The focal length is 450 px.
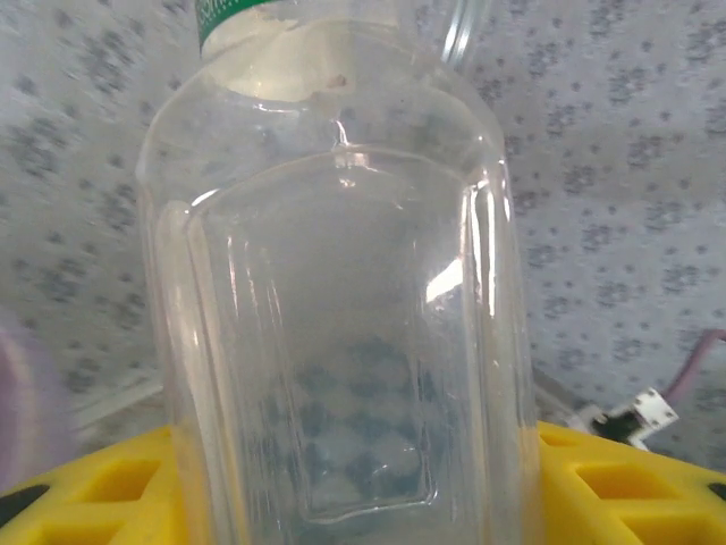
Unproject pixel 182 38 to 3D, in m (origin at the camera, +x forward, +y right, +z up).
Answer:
(0.386, -0.163, 0.206)

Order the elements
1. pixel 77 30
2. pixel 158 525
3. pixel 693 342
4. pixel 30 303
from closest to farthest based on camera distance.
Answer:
pixel 158 525, pixel 77 30, pixel 30 303, pixel 693 342

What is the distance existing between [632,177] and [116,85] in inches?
23.43

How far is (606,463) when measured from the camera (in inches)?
2.69

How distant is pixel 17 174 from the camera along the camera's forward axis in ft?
1.14

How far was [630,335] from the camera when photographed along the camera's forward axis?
0.64m

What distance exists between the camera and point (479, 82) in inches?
26.43

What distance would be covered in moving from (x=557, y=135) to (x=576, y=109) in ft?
0.14

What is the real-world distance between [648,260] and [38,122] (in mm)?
689

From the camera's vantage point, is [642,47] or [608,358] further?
[608,358]

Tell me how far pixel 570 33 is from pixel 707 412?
0.54 metres

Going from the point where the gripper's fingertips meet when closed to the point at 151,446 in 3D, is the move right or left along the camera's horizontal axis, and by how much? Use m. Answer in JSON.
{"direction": "left", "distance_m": 0.038}

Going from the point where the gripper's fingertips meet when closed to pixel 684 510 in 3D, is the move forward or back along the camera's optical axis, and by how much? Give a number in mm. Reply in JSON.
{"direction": "back", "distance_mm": 37}

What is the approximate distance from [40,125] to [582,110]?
60.6 cm

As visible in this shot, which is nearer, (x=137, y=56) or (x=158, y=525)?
(x=158, y=525)

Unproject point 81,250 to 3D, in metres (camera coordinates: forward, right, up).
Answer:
(0.414, -0.270, 0.021)

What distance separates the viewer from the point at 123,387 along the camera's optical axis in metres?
0.53

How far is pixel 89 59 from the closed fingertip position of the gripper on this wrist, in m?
0.39

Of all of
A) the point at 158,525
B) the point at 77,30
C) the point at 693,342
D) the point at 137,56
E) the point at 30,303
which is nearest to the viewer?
the point at 158,525

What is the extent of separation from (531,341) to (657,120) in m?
0.37

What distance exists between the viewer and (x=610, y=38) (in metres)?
0.55

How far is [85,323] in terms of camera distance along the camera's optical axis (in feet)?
1.50

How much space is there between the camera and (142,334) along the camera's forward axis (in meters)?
0.52

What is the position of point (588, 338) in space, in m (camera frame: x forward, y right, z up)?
(0.681, 0.338, -0.101)

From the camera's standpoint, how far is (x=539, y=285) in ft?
2.33

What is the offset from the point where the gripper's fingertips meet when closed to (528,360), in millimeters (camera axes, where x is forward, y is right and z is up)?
(655, 267, -112)

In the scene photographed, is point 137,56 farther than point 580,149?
No
